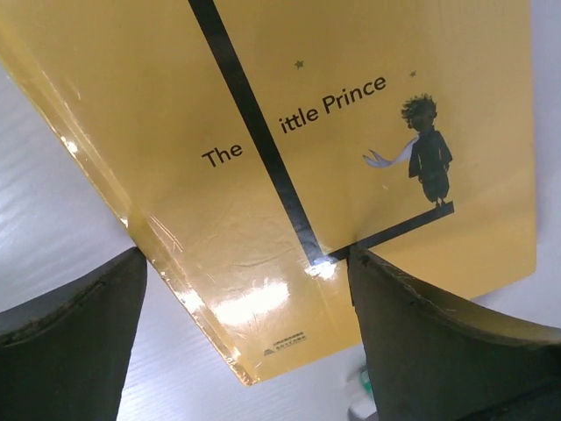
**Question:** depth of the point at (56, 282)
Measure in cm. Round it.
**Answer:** 15 centimeters

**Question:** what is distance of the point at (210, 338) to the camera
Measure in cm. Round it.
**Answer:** 17 centimeters

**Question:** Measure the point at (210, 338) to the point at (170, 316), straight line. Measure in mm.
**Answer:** 24 millimeters

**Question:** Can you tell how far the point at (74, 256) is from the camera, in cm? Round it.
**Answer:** 15 centimeters

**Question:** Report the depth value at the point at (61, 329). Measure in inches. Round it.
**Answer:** 3 inches

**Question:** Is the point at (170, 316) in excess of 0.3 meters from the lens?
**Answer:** Nope

